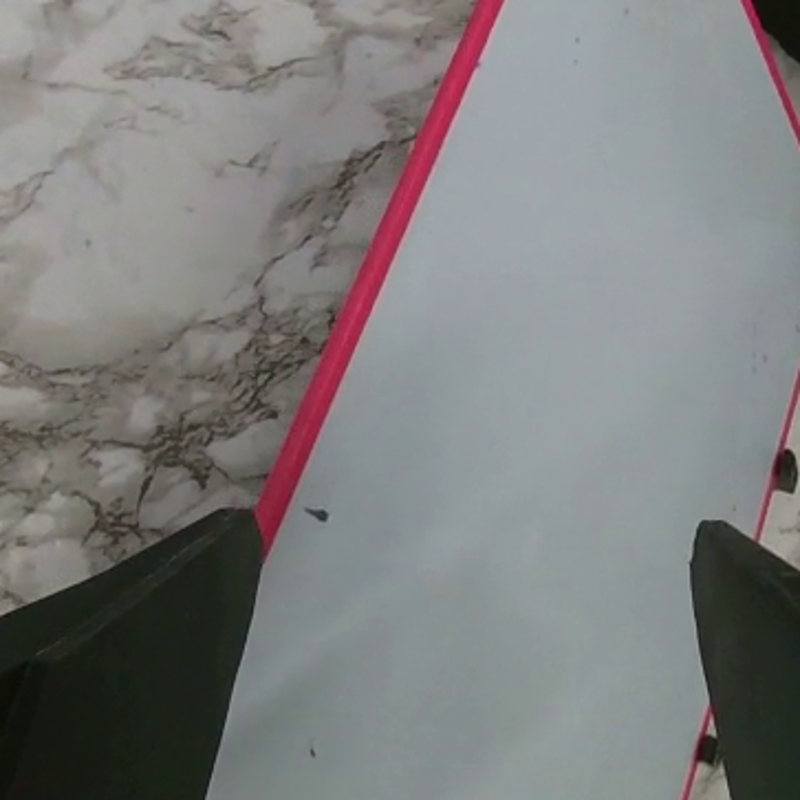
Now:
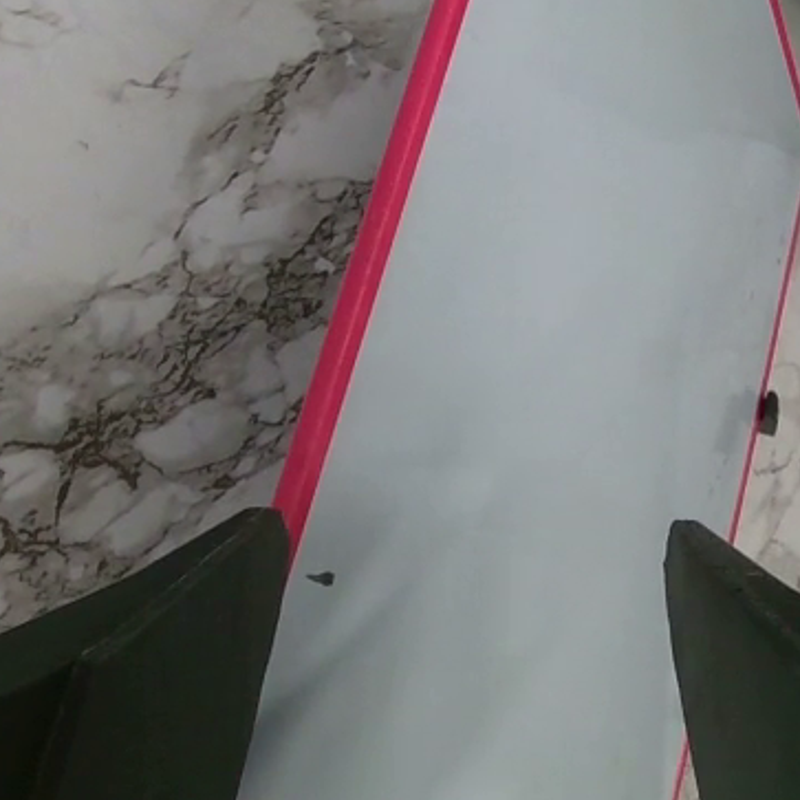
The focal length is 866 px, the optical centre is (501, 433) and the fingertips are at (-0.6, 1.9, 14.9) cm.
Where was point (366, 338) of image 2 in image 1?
[356, 355]
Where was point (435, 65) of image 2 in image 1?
[433, 136]
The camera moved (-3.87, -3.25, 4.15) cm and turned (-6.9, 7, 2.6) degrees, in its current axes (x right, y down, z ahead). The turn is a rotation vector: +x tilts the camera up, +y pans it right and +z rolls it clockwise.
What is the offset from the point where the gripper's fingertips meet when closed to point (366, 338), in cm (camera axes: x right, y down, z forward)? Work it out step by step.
In image 1: (356, 355)
Lens distortion: small
With the camera's turn undone = (356, 355) rotated by (6.9, -7, -2.6) degrees = (235, 254)
Shift in x = 235 - 366 = -131 px
Pixels from centre = 235 - 501 = -266 px
Depth = (focal length · move right - pixels from centre · move ahead) / shift = (866 · (-3.87) - (-266) · 4.15) / (-131) = (-3351.42 - (-1103.9)) / (-131) = -2247.52 / (-131) = 17.2 cm
Right of the camera = (x - centre x) · depth / focal length = (366 - 501) · 17.2 / 866 = -2.7 cm
Down from the camera = (y - centre y) · depth / focal length = (338 - 433) · 17.2 / 866 = -1.9 cm
Offset = (right, down, depth) - fingertips = (-2.7, -1.9, 17.2) - (-0.6, 1.9, 14.9) = (-2.1, -3.8, 2.3) cm
Between the fingers? no
